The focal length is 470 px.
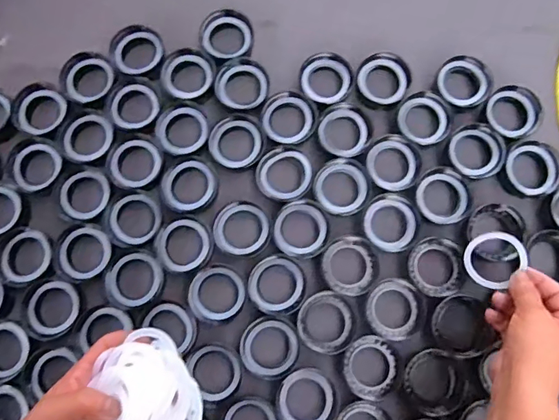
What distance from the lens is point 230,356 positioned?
0.55 metres

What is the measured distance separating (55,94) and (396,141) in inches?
17.19

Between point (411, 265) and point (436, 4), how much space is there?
0.53m

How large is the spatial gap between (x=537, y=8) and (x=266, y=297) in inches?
26.45

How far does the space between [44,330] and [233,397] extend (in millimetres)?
237

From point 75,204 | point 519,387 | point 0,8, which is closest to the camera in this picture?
point 519,387

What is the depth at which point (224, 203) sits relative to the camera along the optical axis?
58.7 cm

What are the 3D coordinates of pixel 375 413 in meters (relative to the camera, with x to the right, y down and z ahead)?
(0.110, 0.233, 0.543)

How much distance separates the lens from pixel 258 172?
575 millimetres

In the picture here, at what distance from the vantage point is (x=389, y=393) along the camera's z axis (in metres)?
0.55

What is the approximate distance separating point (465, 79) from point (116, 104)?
0.45 m

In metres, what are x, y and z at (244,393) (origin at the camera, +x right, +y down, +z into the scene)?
(-0.040, 0.209, 0.543)

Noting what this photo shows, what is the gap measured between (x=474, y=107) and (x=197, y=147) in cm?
35.9

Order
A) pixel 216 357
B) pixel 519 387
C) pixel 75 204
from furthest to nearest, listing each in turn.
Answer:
pixel 75 204, pixel 216 357, pixel 519 387

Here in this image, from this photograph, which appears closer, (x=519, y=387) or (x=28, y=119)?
(x=519, y=387)

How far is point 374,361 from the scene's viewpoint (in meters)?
0.56

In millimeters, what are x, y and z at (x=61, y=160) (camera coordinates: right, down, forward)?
(-273, -62, 594)

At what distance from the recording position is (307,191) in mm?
576

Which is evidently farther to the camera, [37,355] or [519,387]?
[37,355]

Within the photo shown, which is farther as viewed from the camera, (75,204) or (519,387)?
(75,204)

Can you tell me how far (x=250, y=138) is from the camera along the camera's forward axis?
0.60 meters

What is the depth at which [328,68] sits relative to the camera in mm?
609

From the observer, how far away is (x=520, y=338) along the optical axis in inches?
16.61
